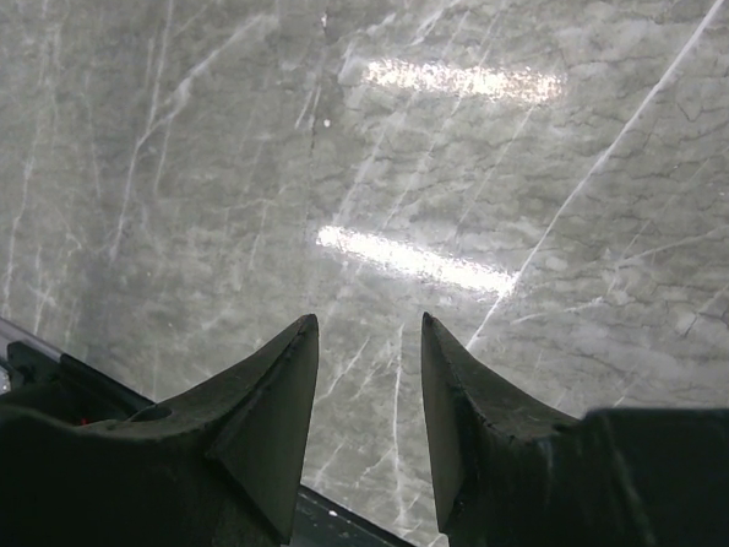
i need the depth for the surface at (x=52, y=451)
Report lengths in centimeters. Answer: Depth: 4.0 centimeters.
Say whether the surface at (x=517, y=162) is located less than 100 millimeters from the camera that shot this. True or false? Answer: false
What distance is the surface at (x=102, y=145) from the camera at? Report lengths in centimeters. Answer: Roughly 39.3 centimeters.
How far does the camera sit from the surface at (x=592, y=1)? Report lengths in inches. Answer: It's roughly 8.0 inches from the lens.
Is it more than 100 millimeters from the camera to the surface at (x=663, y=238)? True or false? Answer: true
